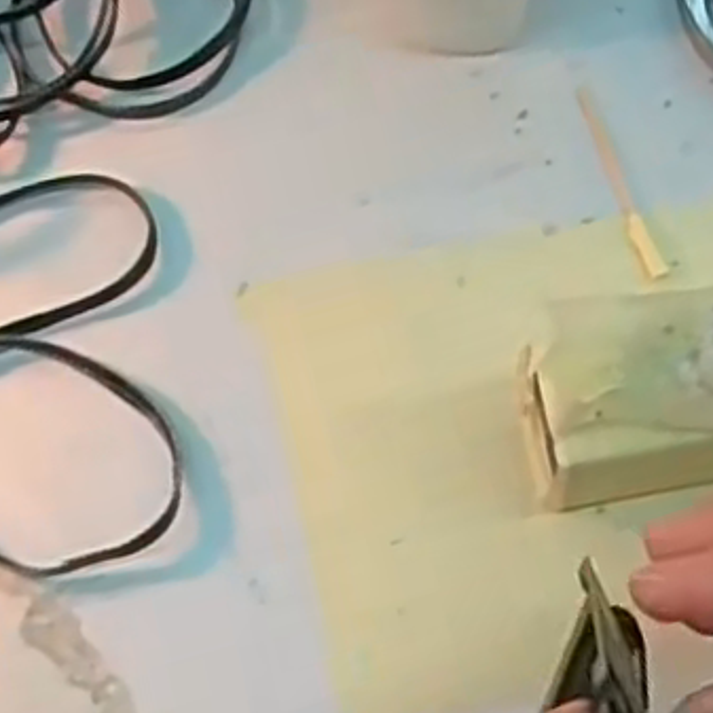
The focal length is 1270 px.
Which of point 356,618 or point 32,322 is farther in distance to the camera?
point 32,322

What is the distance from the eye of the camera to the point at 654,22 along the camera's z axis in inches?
13.15

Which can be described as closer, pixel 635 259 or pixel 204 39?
pixel 635 259

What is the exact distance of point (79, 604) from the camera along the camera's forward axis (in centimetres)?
28.9

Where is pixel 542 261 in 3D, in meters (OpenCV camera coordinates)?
(0.046, -0.024, 0.312)

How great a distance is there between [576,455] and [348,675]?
0.068 metres

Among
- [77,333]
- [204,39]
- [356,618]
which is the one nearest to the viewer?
[356,618]

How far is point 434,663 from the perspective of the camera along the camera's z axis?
0.912 feet

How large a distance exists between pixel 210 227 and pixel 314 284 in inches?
1.19

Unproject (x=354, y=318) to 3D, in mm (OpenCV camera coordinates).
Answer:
(0, -9, 309)

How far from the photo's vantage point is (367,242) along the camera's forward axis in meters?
0.316

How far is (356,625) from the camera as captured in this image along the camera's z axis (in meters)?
0.281

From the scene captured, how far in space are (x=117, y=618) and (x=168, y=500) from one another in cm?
2.7

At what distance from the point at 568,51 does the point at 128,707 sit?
0.637 ft

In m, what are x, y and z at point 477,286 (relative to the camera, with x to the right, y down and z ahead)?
(0.030, -0.017, 0.310)

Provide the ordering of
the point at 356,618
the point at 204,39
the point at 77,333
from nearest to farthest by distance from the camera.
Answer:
the point at 356,618, the point at 77,333, the point at 204,39

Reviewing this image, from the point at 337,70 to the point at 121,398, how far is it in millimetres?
103

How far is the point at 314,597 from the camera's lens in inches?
11.17

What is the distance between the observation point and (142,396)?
0.993 ft

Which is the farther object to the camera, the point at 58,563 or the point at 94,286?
the point at 94,286

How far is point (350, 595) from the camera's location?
0.928 ft

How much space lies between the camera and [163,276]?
316mm

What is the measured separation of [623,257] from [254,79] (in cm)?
10.9
